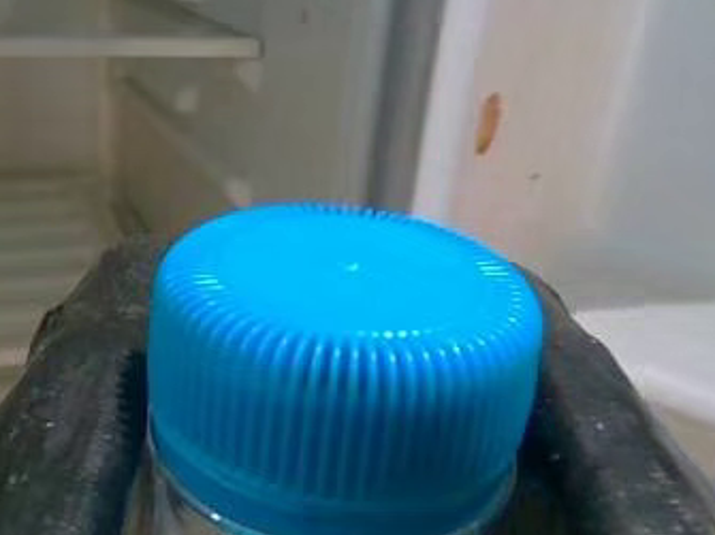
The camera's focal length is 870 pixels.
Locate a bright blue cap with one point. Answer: (342, 359)
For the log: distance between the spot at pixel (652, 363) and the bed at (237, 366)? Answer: bed not visible
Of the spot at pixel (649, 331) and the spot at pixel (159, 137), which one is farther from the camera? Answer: the spot at pixel (159, 137)
